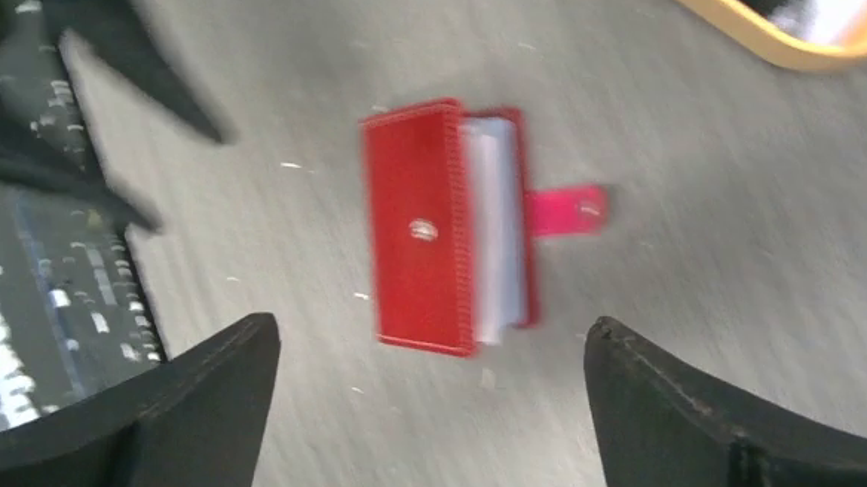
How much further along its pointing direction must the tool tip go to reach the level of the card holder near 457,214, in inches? 4.1 in
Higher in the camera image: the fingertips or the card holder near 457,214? the card holder near 457,214
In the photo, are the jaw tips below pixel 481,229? yes
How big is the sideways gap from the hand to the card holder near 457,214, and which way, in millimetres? right by 11 mm
